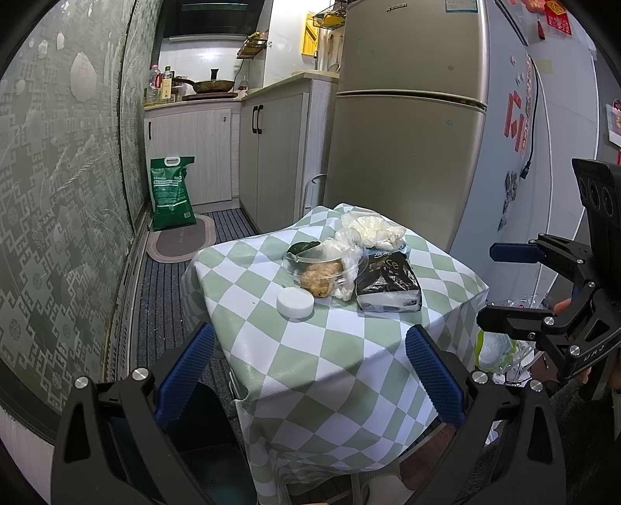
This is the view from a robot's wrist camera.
Edge to edge, the white lid at pixel (294,302) spans 1.2 inches.
When the green-checked cloth at pixel (337,400) and the white lid at pixel (294,302) are compared by distance to the camera, the closer is the green-checked cloth.
